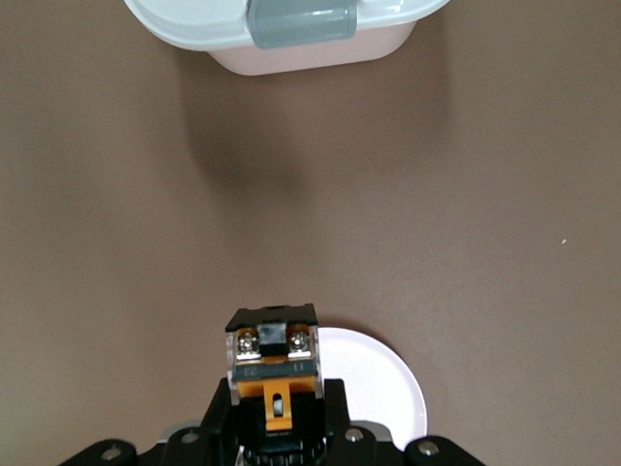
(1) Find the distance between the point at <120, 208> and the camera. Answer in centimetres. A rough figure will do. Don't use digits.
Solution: Forty-three centimetres.
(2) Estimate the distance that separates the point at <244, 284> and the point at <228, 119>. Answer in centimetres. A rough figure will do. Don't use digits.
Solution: Sixteen centimetres.
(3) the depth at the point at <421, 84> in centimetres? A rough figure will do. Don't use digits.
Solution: Forty-one centimetres.
